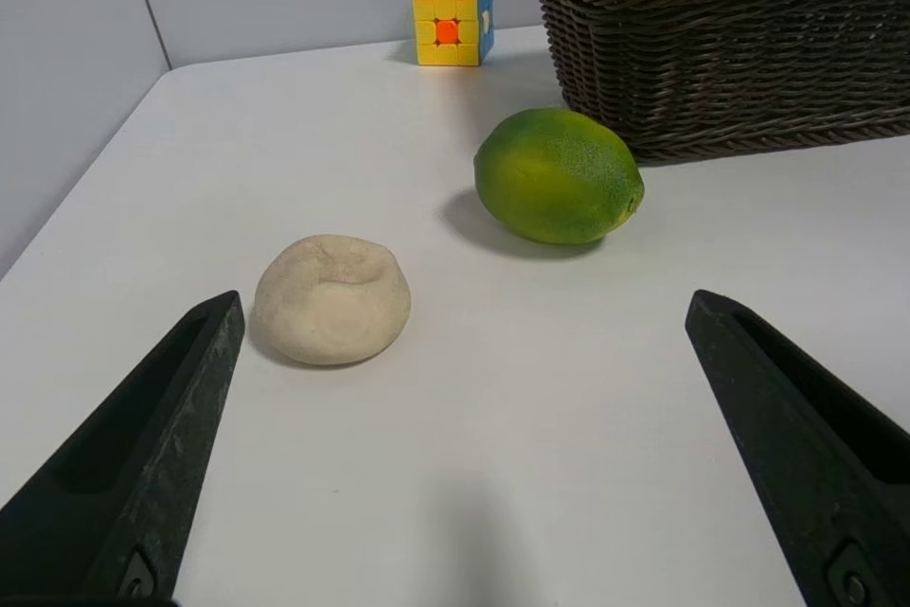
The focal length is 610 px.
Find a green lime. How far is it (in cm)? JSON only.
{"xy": [559, 175], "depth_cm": 27.4}
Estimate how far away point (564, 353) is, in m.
0.256
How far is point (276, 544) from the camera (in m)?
0.204
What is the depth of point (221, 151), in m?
0.444
